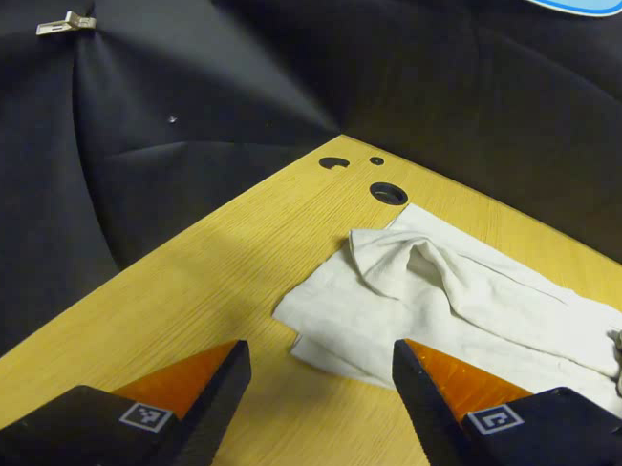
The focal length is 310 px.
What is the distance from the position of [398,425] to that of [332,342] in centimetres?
9.1

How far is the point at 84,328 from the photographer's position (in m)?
0.183

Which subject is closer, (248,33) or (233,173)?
(248,33)

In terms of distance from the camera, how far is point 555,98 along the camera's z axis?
0.256m

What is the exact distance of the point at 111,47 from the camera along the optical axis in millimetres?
353

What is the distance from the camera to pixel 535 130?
12.15 inches

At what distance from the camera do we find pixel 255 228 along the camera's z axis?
31.5 cm

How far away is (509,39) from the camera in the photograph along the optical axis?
23.5 cm

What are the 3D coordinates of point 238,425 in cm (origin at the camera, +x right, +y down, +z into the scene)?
(-4.9, 14.5, 16.1)

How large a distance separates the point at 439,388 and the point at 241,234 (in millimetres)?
249

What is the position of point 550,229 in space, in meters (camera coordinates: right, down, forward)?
(0.402, 0.003, 0.401)

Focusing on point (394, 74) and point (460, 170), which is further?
point (460, 170)

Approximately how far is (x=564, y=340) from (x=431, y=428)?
0.891ft

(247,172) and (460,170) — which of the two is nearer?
(460,170)

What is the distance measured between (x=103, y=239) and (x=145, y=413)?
2.077 feet

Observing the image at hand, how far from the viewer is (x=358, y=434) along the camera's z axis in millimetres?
164

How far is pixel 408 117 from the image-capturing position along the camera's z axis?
1.371 feet

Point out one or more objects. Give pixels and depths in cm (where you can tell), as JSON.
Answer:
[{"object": "metal clip", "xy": [66, 23]}, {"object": "wooden table", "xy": [192, 281], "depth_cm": 24.8}]
